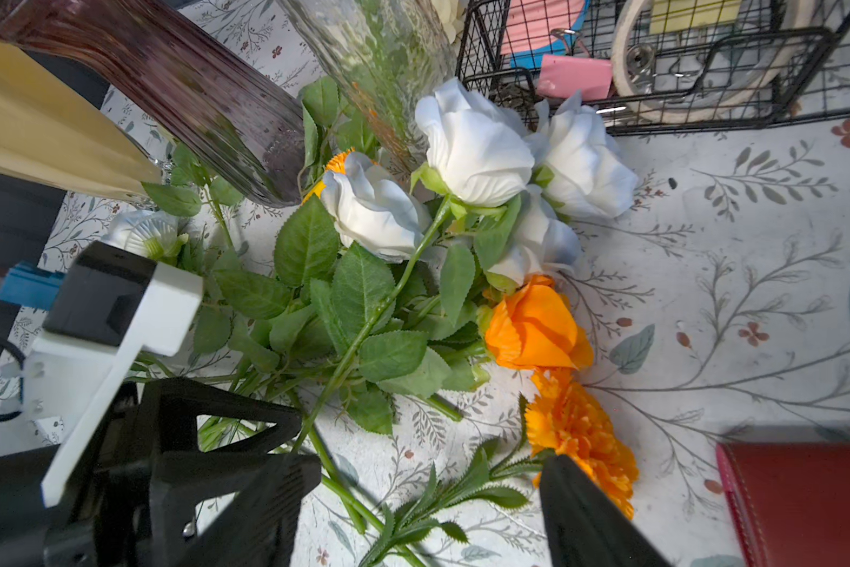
Q1. I'm trying to aim at the red wallet — tell me the sideways and up/down shift. (in m) Answer in JSON. Positive means left and up.
A1. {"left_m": -0.180, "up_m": -0.073}

Q2. Tell me the along-axis distance from the gripper's tips to the red wallet. (in m) Answer in JSON.
A2. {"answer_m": 0.035}

Q3. The marigold right of the gripper? Answer in JSON.
A3. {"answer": true}

Q4. Project the fingertip-to-marigold vector onto the approach axis: how long is it? (in m) Answer in JSON.
A4. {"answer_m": 0.062}

